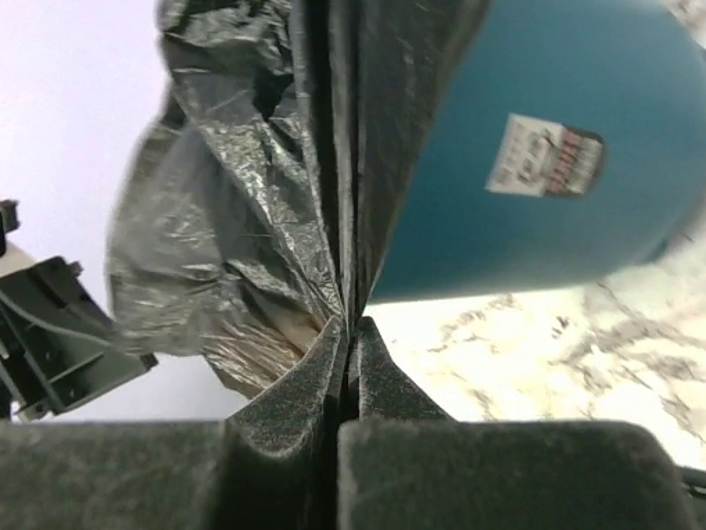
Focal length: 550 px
<question>How far is the spot at pixel <555, 151> from me, looking through this camera?</question>
<answer>~21.9 centimetres</answer>
<question>camera to the spot at pixel <409, 247> distance pls</question>
<answer>~20.7 centimetres</answer>
<question>Which of the spot at pixel <472, 390> or the spot at pixel <680, 79> is the shorter distance from the camera?</question>
<answer>The spot at pixel <680, 79></answer>
<question>From where the camera is, is the spot at pixel <53, 7> the more distant one compared to the spot at pixel <239, 267>? Reply YES or NO.</question>
<answer>YES</answer>
